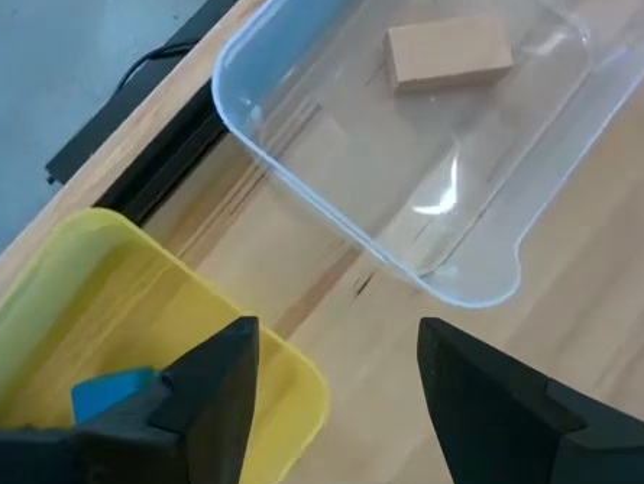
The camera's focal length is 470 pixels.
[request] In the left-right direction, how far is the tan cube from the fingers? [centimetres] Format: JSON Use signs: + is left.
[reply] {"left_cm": -6.3}
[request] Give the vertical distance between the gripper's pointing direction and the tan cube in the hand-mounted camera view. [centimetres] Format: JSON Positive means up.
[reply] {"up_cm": 7.3}
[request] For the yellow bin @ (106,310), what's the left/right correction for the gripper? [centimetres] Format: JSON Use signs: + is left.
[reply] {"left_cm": 11.1}
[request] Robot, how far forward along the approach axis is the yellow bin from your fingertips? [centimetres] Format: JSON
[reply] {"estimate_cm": 11.9}
